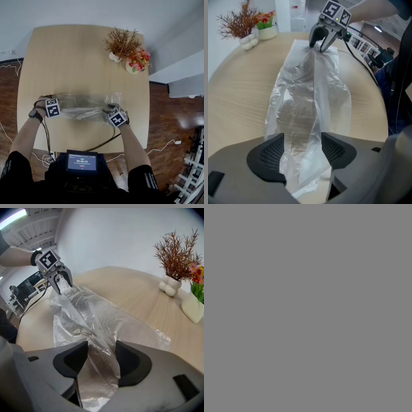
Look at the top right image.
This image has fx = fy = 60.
<question>I need to know which is nearer the camera, the spot at pixel 259,105 or the spot at pixel 340,102.</question>
<answer>The spot at pixel 259,105</answer>
<question>Give me the depth of the bag at 307,92.</question>
<answer>About 145mm</answer>
<question>What is the Euclidean distance between the bag at 307,92 and the spot at pixel 253,110?</question>
<answer>About 132mm</answer>
<question>What's the range from the camera to the spot at pixel 299,91?</question>
<answer>About 143mm</answer>
<question>At what distance from the camera does the spot at pixel 248,139 appear?</question>
<answer>About 84mm</answer>
<question>What distance separates the spot at pixel 253,110 from the camera?</question>
<answer>About 109mm</answer>
<question>Estimate the camera's range to the spot at pixel 315,79.</question>
<answer>About 160mm</answer>
<question>Find the distance between the spot at pixel 299,91 and the spot at pixel 315,79.</question>
<answer>About 55mm</answer>
